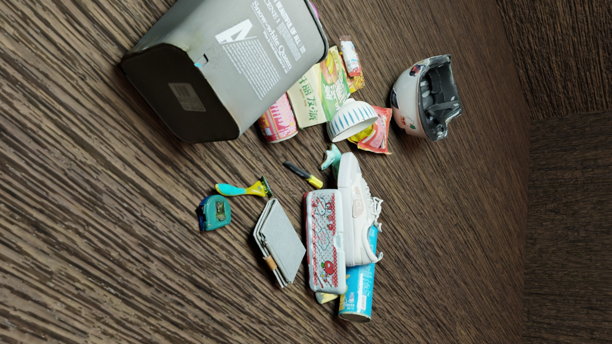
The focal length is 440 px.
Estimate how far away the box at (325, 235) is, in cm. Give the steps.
Edges: (322, 189), (328, 293)
Actual span across the line of sight ≈ 20.9 cm
Apparent span = √((328 - 322)² + (293 - 189)²) = 104 px
Distance from the camera = focal length × actual span / apparent span = 440 × 20.9 / 104 = 88.4 cm
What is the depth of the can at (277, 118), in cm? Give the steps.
Edges: (277, 100), (290, 138)
Actual span across the line of sight ≈ 7.3 cm
Apparent span = √((290 - 277)² + (138 - 100)²) = 40 px
Distance from the camera = focal length × actual span / apparent span = 440 × 7.3 / 40 = 80.3 cm
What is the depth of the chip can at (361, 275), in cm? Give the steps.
Edges: (371, 225), (362, 322)
Actual span across the line of sight ≈ 21.3 cm
Apparent span = √((371 - 362)² + (322 - 225)²) = 97 px
Distance from the camera = focal length × actual span / apparent span = 440 × 21.3 / 97 = 96.6 cm
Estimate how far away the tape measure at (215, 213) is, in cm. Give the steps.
Edges: (213, 194), (213, 229)
Actual span across the line of sight ≈ 5.5 cm
Apparent span = 229 - 194 = 35 px
Distance from the camera = focal length × actual span / apparent span = 440 × 5.5 / 35 = 69.1 cm
